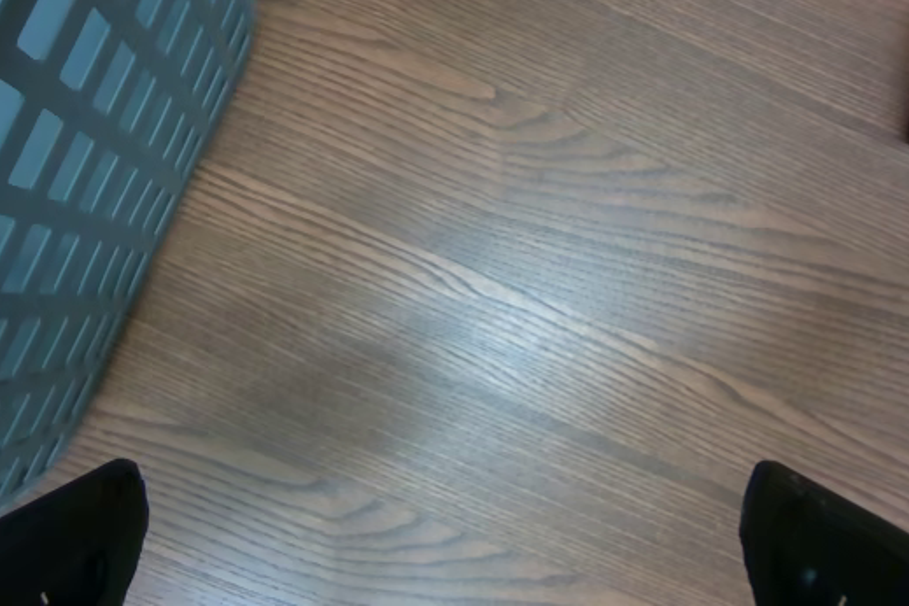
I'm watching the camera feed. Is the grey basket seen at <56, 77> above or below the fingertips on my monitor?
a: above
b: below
a

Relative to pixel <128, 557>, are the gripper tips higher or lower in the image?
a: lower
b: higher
b

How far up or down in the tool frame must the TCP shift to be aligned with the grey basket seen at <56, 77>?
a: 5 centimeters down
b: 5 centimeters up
b

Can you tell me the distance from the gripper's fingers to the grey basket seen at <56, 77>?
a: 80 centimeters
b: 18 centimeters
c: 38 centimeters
b

